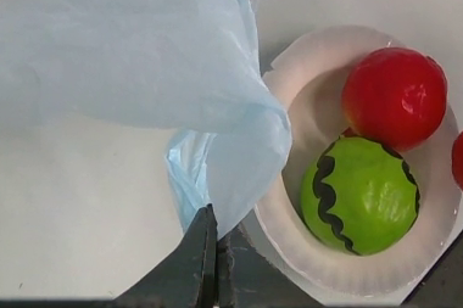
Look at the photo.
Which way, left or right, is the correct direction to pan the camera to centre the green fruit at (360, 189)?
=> Right.
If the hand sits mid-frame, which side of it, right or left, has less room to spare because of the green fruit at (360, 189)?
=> Right.
